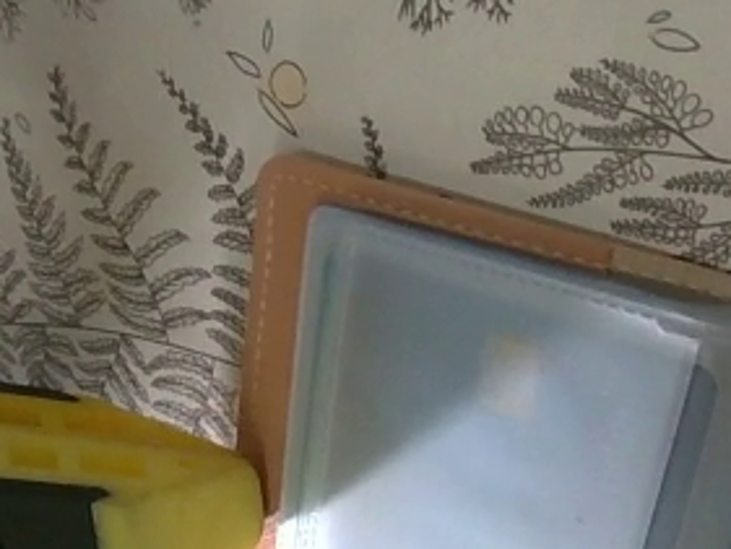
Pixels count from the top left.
Need depth of the spot at pixel (180, 339) from the camera. Roughly 0.19 meters.
Give the depth of the spot at pixel (146, 428) relative to the camera. About 0.18 meters.
What's the camera depth reading for the spot at pixel (24, 123)? The spot at pixel (24, 123) sits about 0.20 meters away.
distance from the spot at pixel (170, 308) to the spot at pixel (643, 160)? About 0.09 meters, straight-line.
Please determine how far apart the spot at pixel (365, 68) and the spot at pixel (24, 123) are. Estimated: 0.08 meters.
